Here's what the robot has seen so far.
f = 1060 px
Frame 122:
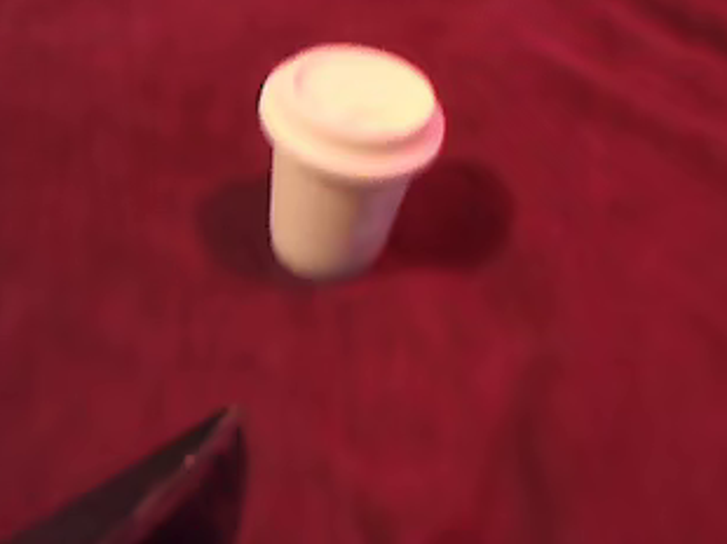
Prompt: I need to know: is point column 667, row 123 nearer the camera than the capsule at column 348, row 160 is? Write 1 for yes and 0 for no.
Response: 0

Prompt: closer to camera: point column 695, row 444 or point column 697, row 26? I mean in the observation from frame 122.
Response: Point column 695, row 444, by the look of it.

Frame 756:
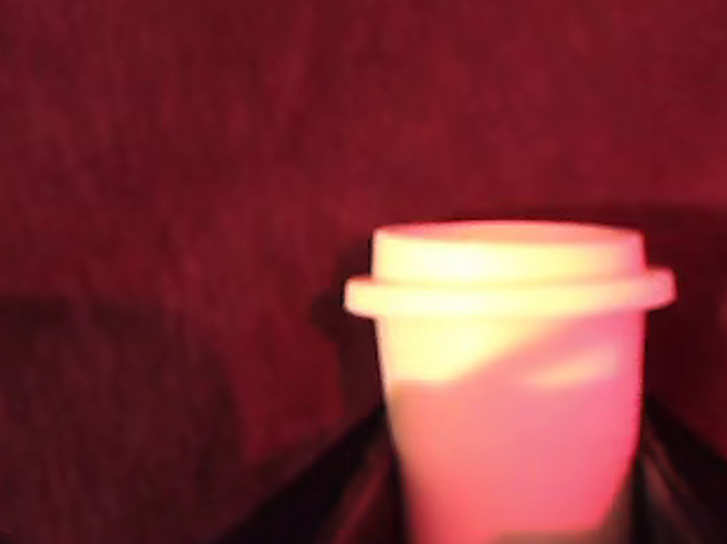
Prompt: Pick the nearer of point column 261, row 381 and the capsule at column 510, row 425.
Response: The capsule at column 510, row 425, I think.

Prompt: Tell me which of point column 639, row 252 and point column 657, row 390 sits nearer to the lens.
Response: Point column 639, row 252, by the look of it.

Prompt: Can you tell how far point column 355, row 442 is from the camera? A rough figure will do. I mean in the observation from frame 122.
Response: It's roughly 8 inches from the lens.

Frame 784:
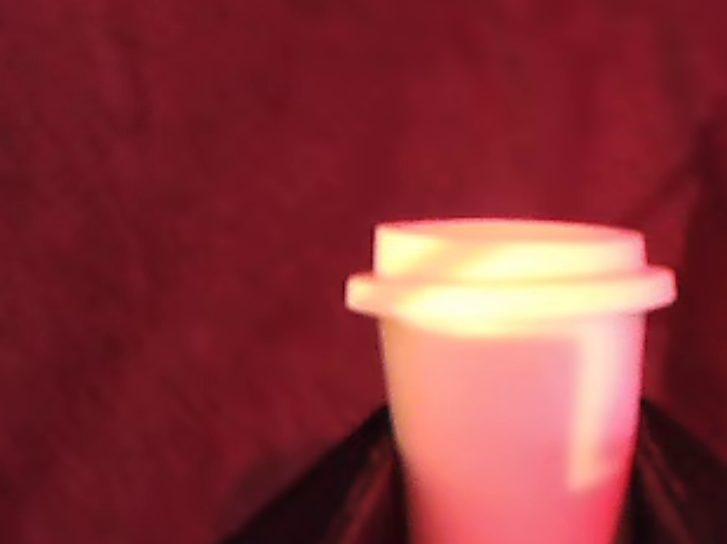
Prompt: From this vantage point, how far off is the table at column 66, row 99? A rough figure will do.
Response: Approximately 10 inches.

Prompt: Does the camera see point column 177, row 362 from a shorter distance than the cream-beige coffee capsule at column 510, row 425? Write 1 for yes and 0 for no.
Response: 0

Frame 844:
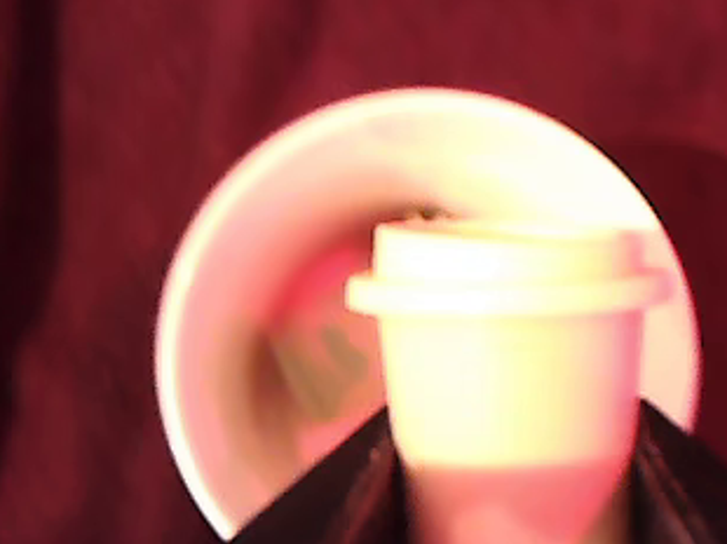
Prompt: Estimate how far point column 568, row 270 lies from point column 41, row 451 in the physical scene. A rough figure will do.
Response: It comes to 6 inches.

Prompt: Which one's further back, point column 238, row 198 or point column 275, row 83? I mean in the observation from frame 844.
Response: That's point column 275, row 83.

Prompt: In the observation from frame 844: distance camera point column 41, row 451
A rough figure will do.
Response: Somewhere near 9 inches.

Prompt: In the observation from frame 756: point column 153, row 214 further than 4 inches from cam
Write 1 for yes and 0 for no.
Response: 1

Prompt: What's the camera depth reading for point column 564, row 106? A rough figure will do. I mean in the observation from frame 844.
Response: Estimated at 10 inches.

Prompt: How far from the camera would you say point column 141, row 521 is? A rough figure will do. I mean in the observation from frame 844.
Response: It's about 9 inches away.

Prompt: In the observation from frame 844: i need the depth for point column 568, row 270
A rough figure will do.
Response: About 4 inches from the camera.

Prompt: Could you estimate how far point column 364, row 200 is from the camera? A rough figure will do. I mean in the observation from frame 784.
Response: The camera is 10 inches from point column 364, row 200.

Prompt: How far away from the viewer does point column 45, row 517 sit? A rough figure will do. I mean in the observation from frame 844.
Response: About 9 inches.

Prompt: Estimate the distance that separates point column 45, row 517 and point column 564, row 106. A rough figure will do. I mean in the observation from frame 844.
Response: Straight line: 6 inches.

